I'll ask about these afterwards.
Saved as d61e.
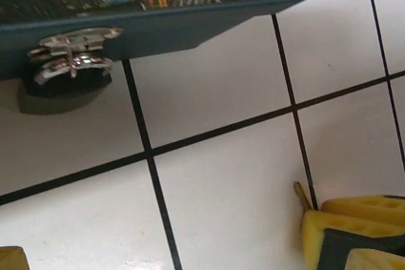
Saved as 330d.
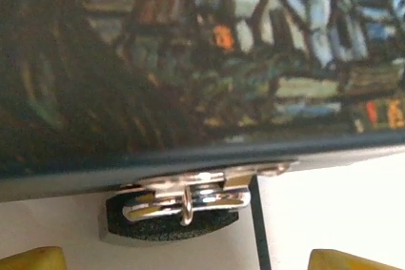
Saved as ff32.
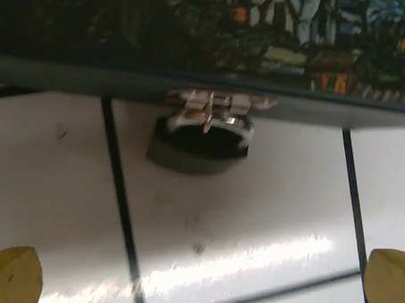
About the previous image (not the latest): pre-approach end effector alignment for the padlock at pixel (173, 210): 0.003 m to the left, 0.010 m up
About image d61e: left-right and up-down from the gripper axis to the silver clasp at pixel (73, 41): 0.030 m to the left, 0.049 m up
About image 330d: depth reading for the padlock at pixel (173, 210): 0.098 m
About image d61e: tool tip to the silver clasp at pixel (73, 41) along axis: 0.031 m
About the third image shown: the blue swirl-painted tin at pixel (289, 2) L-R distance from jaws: 0.016 m to the right
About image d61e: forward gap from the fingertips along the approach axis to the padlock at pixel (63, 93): 0.056 m
